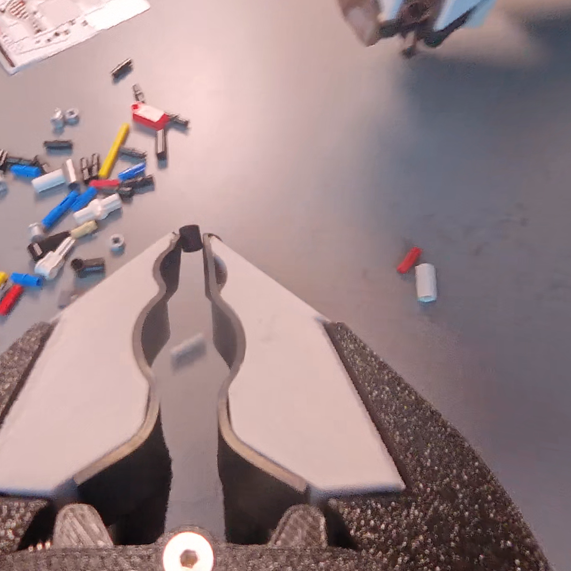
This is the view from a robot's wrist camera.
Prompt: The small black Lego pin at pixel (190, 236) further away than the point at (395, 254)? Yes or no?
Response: No.

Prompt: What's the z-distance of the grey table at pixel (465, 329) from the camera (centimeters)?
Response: 20.9 cm.

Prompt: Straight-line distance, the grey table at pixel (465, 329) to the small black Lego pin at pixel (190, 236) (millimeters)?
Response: About 131 mm.

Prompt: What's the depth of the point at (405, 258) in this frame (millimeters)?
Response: Close to 217 mm.

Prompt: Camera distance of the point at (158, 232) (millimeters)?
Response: It's roughly 210 mm from the lens.

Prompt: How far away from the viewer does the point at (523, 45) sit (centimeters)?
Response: The camera is 29.7 cm from the point at (523, 45).

